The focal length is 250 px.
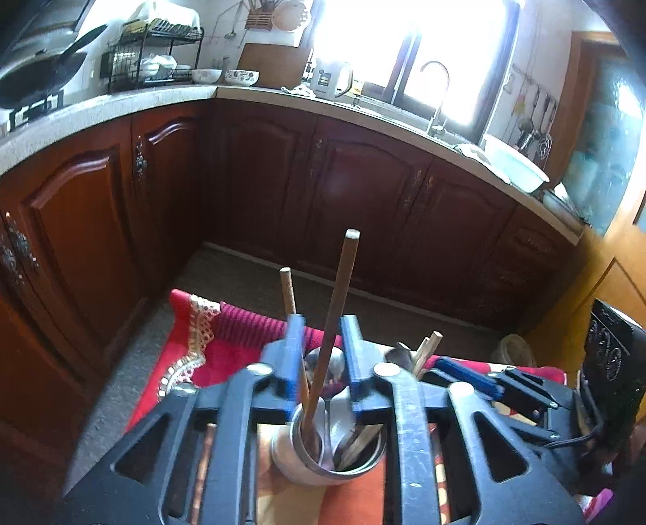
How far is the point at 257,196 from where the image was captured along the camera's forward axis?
94.5 cm

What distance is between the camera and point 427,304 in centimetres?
112.7

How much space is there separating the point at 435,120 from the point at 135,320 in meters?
1.525

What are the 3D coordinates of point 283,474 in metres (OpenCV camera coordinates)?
(-0.041, 0.241, 0.209)

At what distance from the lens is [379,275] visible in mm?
1079

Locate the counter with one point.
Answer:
(355, 503)

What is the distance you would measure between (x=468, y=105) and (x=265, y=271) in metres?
1.468

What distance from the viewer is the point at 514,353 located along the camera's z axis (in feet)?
2.907

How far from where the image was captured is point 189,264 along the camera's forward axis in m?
1.035

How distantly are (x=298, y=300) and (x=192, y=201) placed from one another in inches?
24.42

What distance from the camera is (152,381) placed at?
0.841 feet

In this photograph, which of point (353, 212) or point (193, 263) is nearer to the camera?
point (353, 212)

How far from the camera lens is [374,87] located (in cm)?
111.0

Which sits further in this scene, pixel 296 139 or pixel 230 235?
pixel 230 235

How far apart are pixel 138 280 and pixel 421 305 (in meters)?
1.208

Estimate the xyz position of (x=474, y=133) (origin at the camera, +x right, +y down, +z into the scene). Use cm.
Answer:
(91.0, -77.4, 111.0)

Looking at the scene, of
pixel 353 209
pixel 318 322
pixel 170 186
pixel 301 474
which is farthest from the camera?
pixel 318 322

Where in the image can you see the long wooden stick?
(342,279)

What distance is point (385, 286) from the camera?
3.648ft
